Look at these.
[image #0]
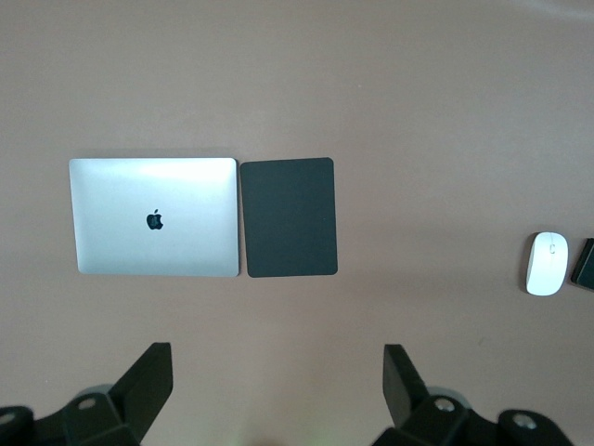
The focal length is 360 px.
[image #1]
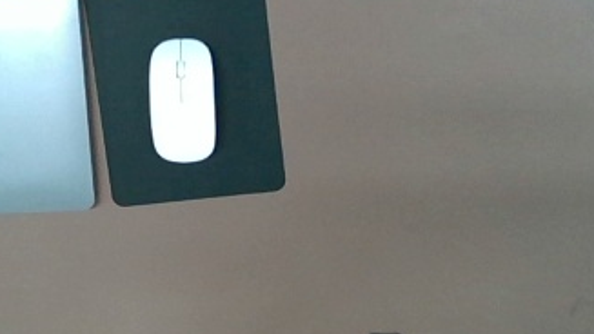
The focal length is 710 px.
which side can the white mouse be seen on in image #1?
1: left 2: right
1

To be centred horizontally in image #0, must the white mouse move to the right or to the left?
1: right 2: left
2

